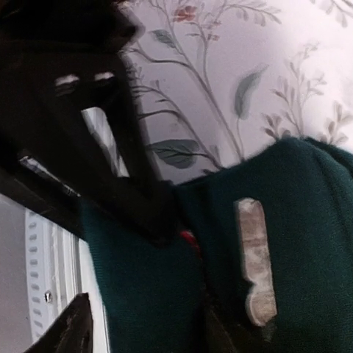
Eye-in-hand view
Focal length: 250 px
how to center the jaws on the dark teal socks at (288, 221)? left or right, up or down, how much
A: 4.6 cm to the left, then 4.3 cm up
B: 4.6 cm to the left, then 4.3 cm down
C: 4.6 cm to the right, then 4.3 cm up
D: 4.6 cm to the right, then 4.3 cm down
C
